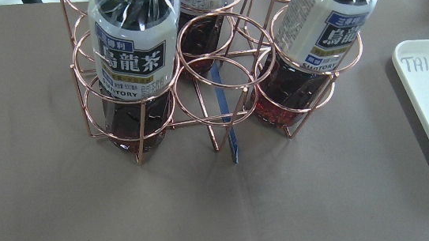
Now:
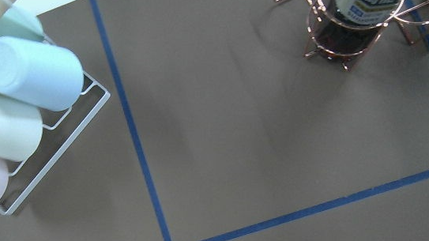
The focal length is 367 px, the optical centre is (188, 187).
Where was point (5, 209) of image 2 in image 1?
out of view
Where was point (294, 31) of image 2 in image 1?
[91, 107]
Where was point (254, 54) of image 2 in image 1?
[36, 121]
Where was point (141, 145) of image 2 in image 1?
out of view
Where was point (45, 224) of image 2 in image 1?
out of view
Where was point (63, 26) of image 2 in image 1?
out of view
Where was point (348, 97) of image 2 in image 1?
[132, 195]
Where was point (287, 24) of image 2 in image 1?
[85, 98]
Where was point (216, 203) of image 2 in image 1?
out of view
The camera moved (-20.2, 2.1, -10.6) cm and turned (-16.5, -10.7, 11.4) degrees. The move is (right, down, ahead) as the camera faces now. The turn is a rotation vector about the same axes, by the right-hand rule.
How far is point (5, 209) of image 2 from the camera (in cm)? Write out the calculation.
Match in image 1: out of view, so can't triangulate
Estimated depth ≈ 51.7 cm
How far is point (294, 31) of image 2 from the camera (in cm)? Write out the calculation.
Match in image 1: (91, 107)
Lens distortion: small
Corrected for the turn = (91, 107) rotated by (16.5, 10.7, -11.4) degrees = (130, 8)
Shift in x = 130 − 294 = -164 px
Pixels from centre = 130 − 188 = -58 px
Depth = (focal length × move right − pixels from centre × move ahead) / shift = (367 × (-20.2) − (-58) × (-10.6)) / (-164) = (-7413.4 − 614.8) / (-164) = -8028.2 / (-164) = 49.0 cm
